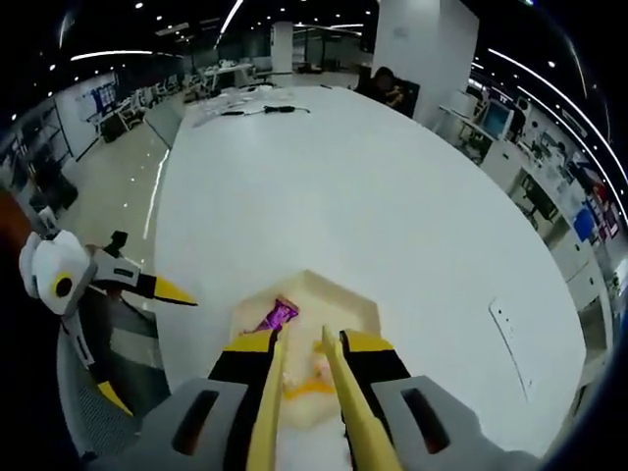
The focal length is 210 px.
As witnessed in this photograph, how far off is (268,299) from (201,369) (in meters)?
0.149

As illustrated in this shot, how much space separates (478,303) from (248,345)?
426 millimetres

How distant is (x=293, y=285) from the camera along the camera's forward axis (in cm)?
29.7

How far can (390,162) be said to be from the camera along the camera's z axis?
1.858 feet

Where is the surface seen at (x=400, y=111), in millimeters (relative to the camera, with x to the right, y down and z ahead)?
(1115, -1589, 2015)

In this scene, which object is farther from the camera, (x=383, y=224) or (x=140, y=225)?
(x=140, y=225)

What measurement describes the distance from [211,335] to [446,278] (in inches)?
16.51

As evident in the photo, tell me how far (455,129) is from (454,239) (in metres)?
2.735

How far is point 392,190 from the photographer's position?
1.565ft

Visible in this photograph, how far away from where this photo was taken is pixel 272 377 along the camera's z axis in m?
0.065

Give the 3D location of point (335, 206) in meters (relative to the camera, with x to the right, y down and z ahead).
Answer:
(0.052, -0.071, 0.427)

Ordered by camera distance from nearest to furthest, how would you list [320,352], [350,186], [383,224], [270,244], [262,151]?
[320,352]
[270,244]
[383,224]
[350,186]
[262,151]

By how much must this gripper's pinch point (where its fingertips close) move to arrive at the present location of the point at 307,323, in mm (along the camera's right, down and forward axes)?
(-15, 61, 148)

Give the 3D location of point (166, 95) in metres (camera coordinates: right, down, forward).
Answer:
(-4.305, -4.343, 3.921)

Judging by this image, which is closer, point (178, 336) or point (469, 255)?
point (178, 336)

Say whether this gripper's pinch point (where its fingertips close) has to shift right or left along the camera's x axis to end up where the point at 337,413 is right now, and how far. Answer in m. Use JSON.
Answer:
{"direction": "right", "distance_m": 0.023}

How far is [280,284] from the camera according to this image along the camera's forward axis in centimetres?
28.3

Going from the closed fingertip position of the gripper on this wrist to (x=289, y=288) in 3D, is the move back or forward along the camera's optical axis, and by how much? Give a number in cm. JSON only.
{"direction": "forward", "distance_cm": 16.8}

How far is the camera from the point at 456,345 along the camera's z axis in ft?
0.824

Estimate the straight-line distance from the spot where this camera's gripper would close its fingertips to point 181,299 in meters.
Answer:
0.149

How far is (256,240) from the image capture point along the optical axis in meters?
0.364

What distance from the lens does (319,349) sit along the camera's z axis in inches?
9.76

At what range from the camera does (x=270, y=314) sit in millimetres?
265

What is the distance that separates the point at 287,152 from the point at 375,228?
34.2 centimetres

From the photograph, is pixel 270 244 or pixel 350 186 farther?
pixel 350 186

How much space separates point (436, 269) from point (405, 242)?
0.082 metres

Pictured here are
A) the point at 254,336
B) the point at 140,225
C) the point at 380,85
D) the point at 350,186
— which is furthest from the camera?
the point at 380,85
